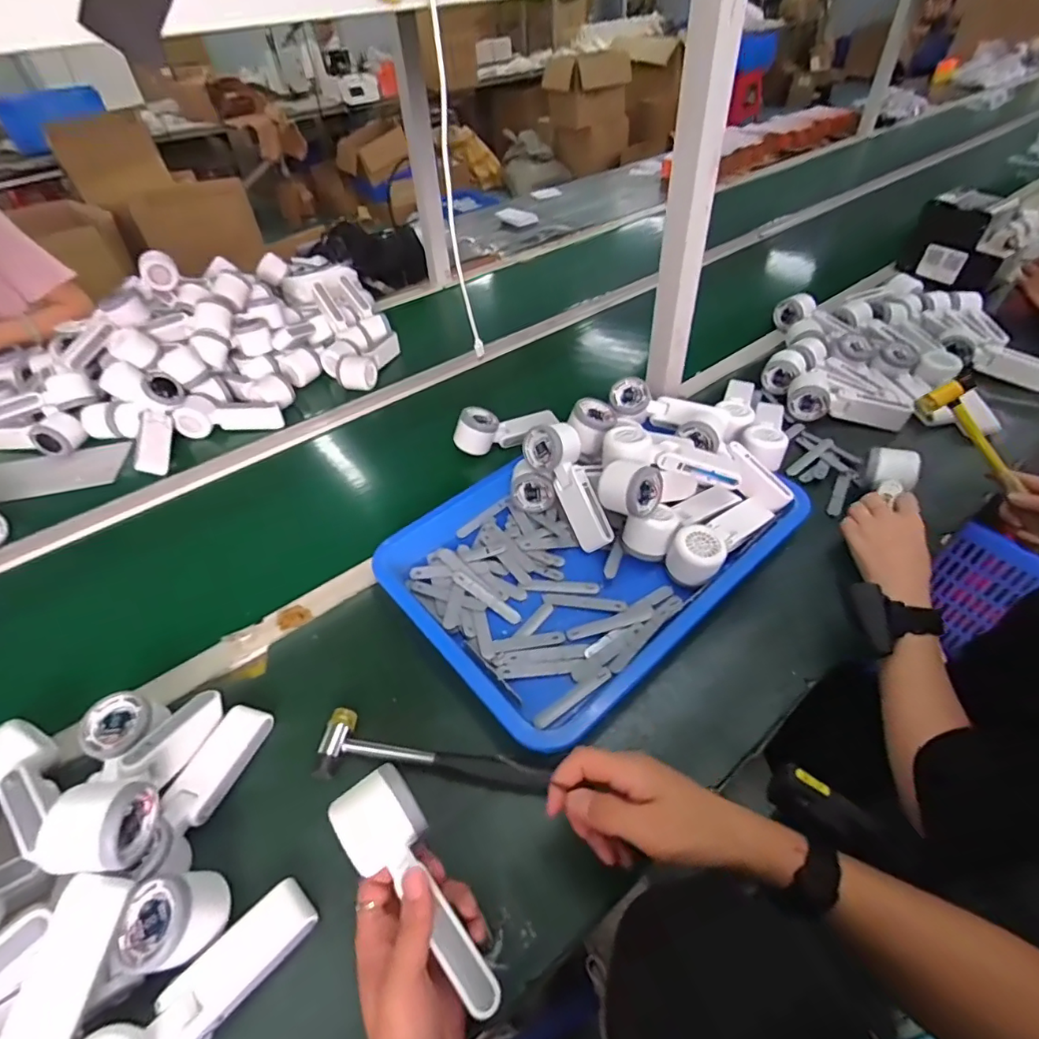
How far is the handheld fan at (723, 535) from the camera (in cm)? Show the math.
Edge pixels: (670, 577), (754, 498)
True size ≈ 13.6 cm
Size in the image = √((754 - 670)² + (577 - 498)²) = 115 px
Focal length ≈ 520 px
Depth = focal length · true size / size in the image = 520 · 13.6 / 115 = 61.5 cm
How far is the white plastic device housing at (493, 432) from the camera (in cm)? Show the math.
Edge pixels: (458, 416), (556, 422)
True size ≈ 15.0 cm
Size in the image = √((556 - 458)² + (422 - 416)²) = 98 px
Depth = focal length · true size / size in the image = 520 · 15.0 / 98 = 79.6 cm
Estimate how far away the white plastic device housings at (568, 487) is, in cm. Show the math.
Edge pixels: (544, 424), (591, 552)
True size ≈ 16.9 cm
Size in the image = √((591 - 544)² + (552 - 424)²) = 136 px
Depth = focal length · true size / size in the image = 520 · 16.9 / 136 = 64.6 cm
